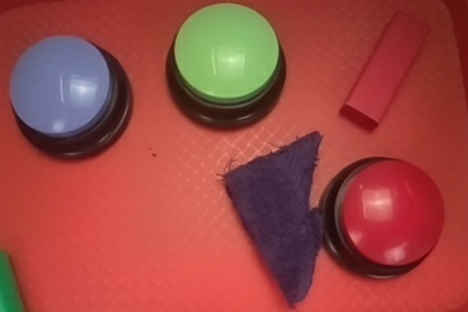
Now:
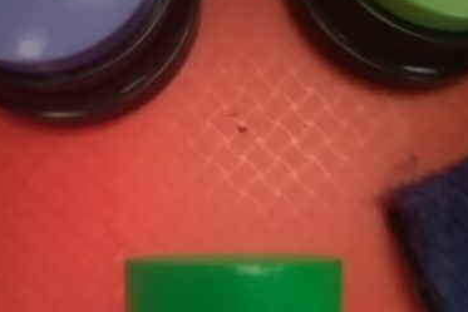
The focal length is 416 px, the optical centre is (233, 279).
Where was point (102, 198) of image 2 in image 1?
[92, 190]
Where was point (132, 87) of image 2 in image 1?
[102, 140]
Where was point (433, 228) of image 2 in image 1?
[239, 189]
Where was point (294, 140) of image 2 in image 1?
[178, 158]
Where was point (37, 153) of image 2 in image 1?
[62, 172]
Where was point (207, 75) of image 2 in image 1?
[137, 132]
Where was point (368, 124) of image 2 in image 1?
[213, 147]
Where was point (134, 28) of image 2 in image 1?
[100, 116]
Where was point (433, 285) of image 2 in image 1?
[243, 215]
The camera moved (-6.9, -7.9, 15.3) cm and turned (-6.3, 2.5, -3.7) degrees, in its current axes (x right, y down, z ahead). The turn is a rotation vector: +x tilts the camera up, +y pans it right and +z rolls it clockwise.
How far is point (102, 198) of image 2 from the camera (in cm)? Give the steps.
Match in image 1: (92, 190)
Lens distortion: small
Corrected for the turn = (92, 190) rotated by (6.3, -2.5, 3.7) degrees = (74, 129)
Shift in y = 129 - 198 = -69 px
Pixels from centre = 129 - 279 = -150 px
Depth = (focal length * move down - pixels from centre * move ahead) / shift = (416 * (-7.9) - (-150) * 15.3) / (-69) = (-3286.4 - (-2295)) / (-69) = -991.4 / (-69) = 14.4 cm
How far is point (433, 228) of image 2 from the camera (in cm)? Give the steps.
Match in image 1: (239, 189)
Lens distortion: small
Corrected for the turn = (239, 189) rotated by (6.3, -2.5, 3.7) degrees = (228, 140)
Shift in x = 228 - 433 = -205 px
Pixels from centre = 228 - 233 = -5 px
Depth = (focal length * move right - pixels from centre * move ahead) / shift = (416 * (-6.9) - (-5) * 15.3) / (-205) = (-2870.4 - (-76.5)) / (-205) = -2793.9 / (-205) = 13.6 cm
